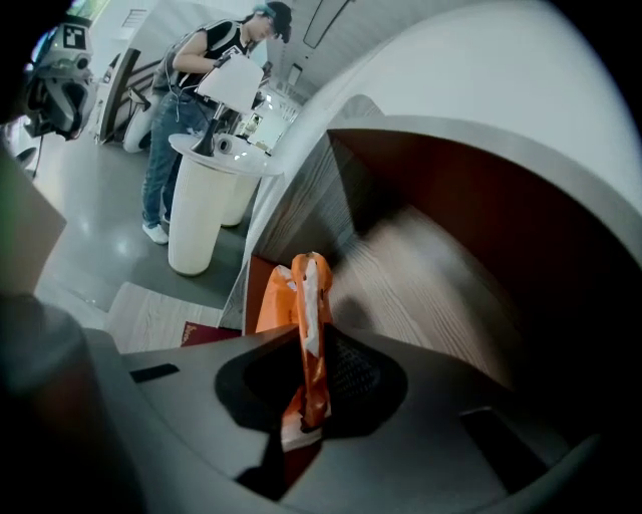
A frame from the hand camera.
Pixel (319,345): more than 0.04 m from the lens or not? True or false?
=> true
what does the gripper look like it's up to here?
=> Handling an orange packet
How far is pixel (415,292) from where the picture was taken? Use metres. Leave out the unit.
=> 0.149
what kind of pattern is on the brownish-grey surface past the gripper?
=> It has a streaky wood-grain pattern.
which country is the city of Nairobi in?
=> Kenya
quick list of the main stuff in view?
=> Orange packet, gripper, person in a cap, white pedestal, wood-grain surface, robotic equipment
